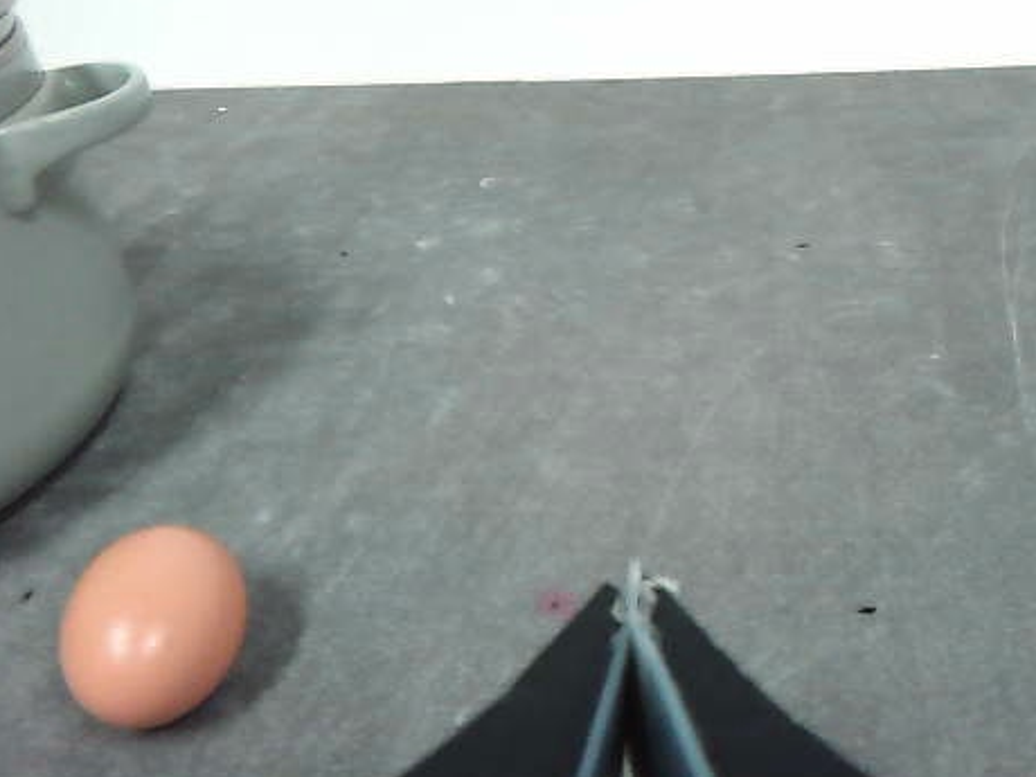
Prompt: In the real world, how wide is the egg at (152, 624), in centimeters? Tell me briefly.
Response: About 4.3cm across.

